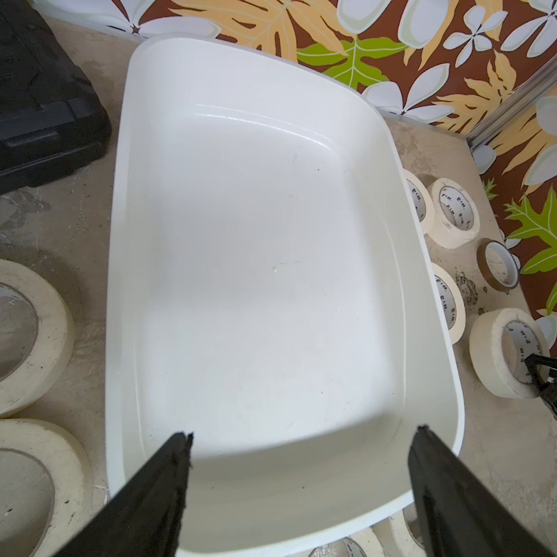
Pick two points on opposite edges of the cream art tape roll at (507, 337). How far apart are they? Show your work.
True size ≈ 11.3 cm
Opposite edges: (470, 352), (547, 352)
Size in the image = 547 - 470 = 77 px
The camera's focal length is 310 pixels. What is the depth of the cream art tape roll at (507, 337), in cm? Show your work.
Distance = focal length · true size / size in the image = 310 · 11.3 / 77 = 45.5 cm
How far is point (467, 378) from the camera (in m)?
0.47
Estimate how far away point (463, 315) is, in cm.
45.6
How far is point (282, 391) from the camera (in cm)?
33.8
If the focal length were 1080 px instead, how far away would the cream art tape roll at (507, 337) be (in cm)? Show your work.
Distance = focal length · true size / size in the image = 1080 · 11.3 / 77 = 158.5 cm
